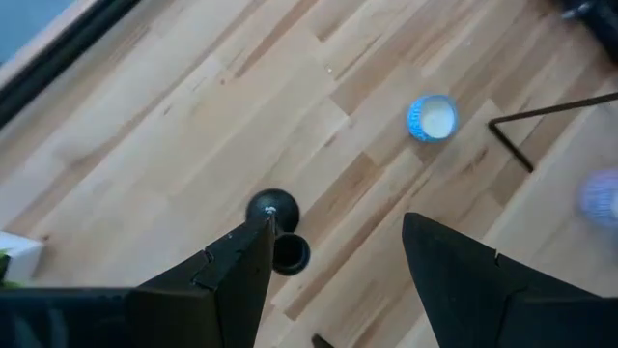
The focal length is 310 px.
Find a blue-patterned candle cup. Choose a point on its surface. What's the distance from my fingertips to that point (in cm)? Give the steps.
Where the fingertips would meet: at (339, 231), depth: about 11.0 cm
Blue-patterned candle cup: at (432, 114), depth: about 41.4 cm
Ahead = object depth - fingertip depth = 41.4 - 11.0 = 30.4 cm
Right of the fingertips: about 15.1 cm
Down from the fingertips: about -10.2 cm
Straight-line distance = sqrt(ahead^2 + right^2 + down^2) = sqrt(30.4^2 + 15.1^2 + (-10.2)^2) = 35.4 cm
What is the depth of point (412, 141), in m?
0.443
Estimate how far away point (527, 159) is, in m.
0.483
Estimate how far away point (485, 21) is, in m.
0.459
